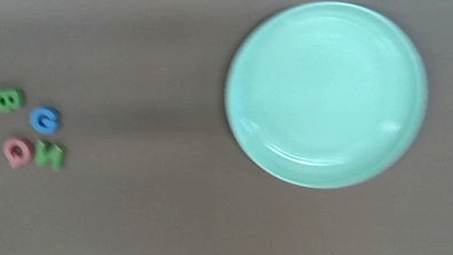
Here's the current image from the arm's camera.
### Tell me how wide the green plate located at (327, 79) is. Use cm. Digits only.
20.0

